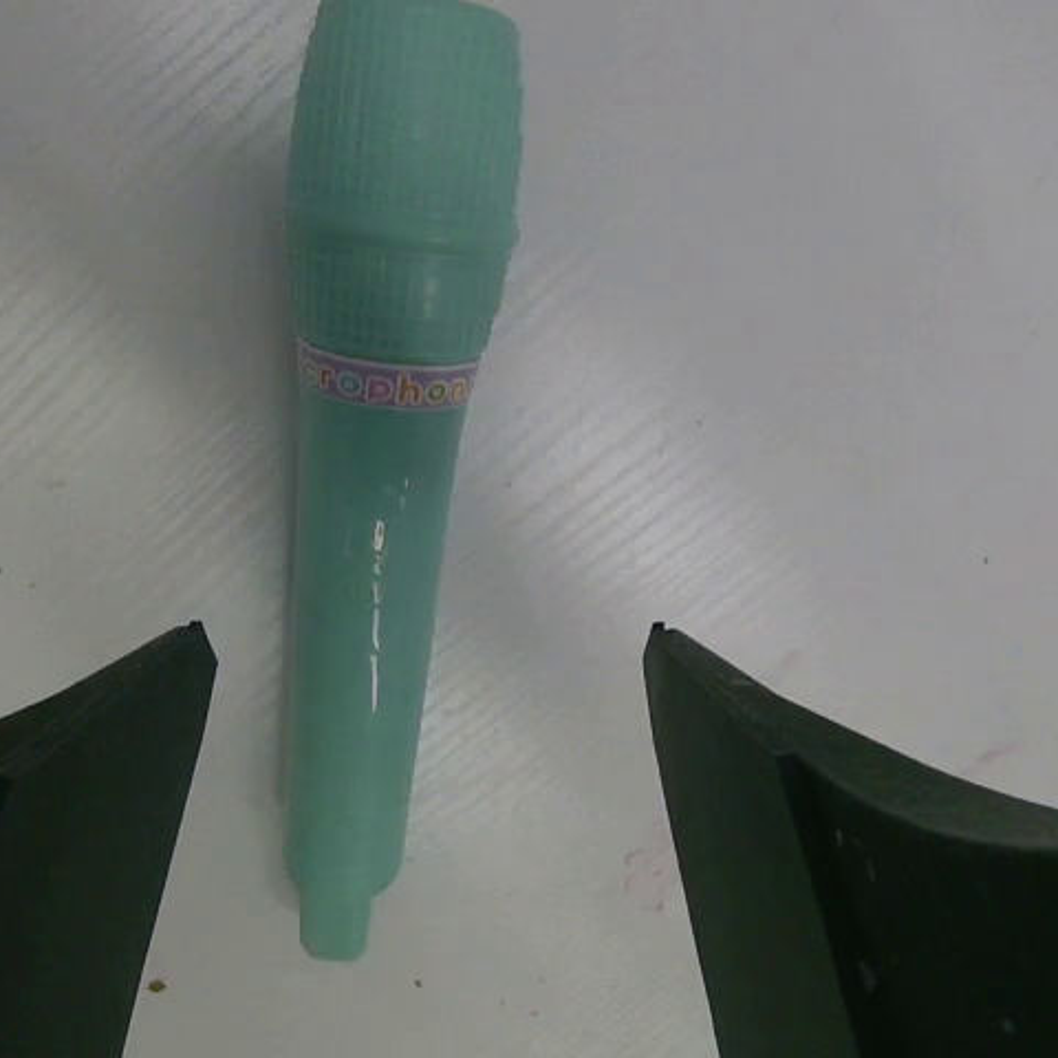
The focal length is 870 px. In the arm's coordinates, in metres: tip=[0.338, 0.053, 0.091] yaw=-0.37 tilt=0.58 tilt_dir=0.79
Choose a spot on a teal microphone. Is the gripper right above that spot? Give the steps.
Teal microphone: at (406, 126)
Going straight down, the gripper lands at: (387, 564)
Gap right in the image ≈ 0.004 m
Gap up in the image ≈ 0.084 m
Image right, in the arm's axes = (cos(yaw), sin(yaw)) = (cos(-0.37), sin(-0.37)) = (0.932, -0.362)
Image up, in the arm's axes = (-sin(yaw), cos(yaw)) = (0.362, 0.932)
Move = gap right · image right + gap up · image up = 0.004 · (0.932, -0.362) + 0.084 · (0.362, 0.932) = (0.034, 0.077) m
Target = tip + move = (0.338, 0.053) + (0.034, 0.077) = (0.372, 0.130) m
Distance to move = √(0.034² + 0.077²) = 0.084 m
Lined up (within 0.02 m)? 0.084 ≥ 0.02, so no
